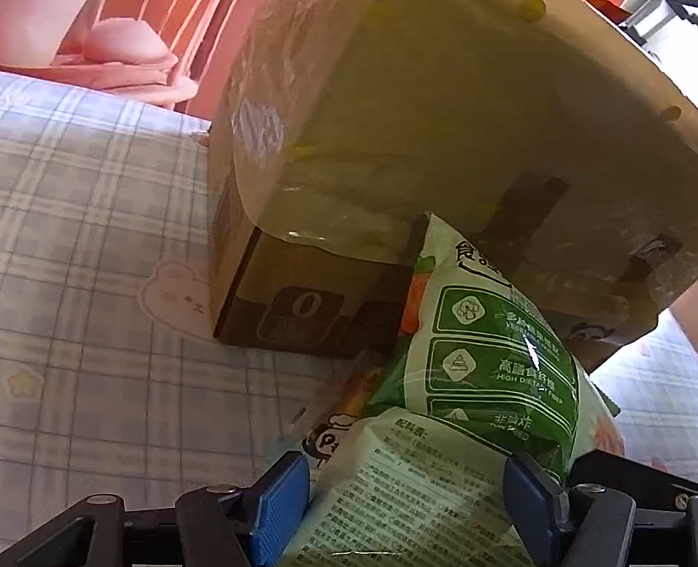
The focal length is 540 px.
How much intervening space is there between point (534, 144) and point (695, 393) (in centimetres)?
44.4

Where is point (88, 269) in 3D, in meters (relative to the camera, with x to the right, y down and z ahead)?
(-0.141, -0.010, 0.272)

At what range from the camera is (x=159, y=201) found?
0.331 metres

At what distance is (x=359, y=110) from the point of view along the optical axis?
0.191 metres

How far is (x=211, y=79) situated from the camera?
544mm

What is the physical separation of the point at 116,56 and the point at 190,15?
0.081 metres

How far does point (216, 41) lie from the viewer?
0.508m

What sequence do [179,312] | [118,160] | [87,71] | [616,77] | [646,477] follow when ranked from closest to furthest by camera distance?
[646,477] < [616,77] < [179,312] < [118,160] < [87,71]

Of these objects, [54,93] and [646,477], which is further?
[54,93]

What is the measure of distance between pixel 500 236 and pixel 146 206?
0.213m

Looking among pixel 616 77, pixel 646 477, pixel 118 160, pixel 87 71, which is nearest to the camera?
pixel 646 477

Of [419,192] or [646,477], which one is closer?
[646,477]

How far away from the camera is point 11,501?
0.176 metres

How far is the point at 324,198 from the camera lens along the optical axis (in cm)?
21.6

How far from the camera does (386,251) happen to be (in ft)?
0.794

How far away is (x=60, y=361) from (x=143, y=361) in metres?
0.042

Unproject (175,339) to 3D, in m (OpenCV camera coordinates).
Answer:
(-0.089, 0.027, 0.268)

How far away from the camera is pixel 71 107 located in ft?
1.181

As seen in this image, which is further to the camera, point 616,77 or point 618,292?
point 618,292

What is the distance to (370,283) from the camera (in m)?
0.260

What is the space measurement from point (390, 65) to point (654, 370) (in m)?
0.447

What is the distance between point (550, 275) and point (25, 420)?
10.43 inches

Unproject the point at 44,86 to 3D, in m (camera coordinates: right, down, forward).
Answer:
(-0.245, -0.161, 0.367)
